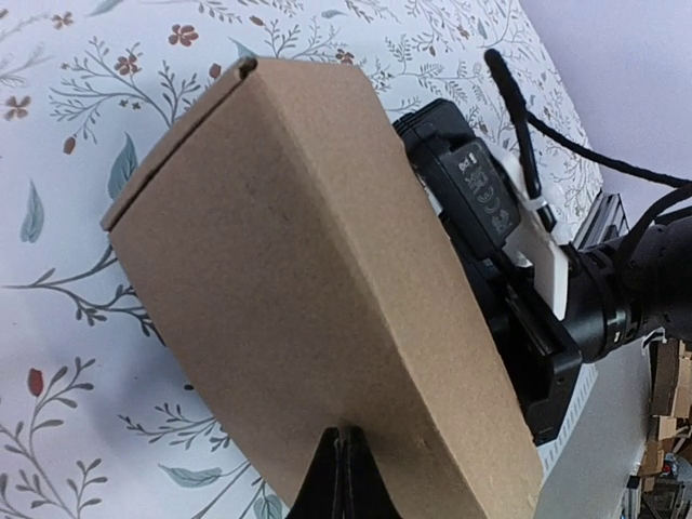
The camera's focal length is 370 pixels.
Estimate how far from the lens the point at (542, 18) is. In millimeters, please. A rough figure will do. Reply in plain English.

Looks like 471 mm.

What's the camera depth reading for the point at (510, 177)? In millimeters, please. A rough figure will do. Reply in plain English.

The point at (510, 177) sits about 107 mm away.

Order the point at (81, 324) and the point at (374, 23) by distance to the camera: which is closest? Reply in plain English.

The point at (81, 324) sits closer.

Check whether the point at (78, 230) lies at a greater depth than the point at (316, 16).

No

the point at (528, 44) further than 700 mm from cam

No

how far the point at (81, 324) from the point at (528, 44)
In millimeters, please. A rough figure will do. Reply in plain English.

Roughly 569 mm.

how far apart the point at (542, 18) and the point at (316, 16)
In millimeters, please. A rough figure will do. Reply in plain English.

I get 500 mm.

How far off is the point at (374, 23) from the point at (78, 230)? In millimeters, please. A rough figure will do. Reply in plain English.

Straight line: 242 mm.

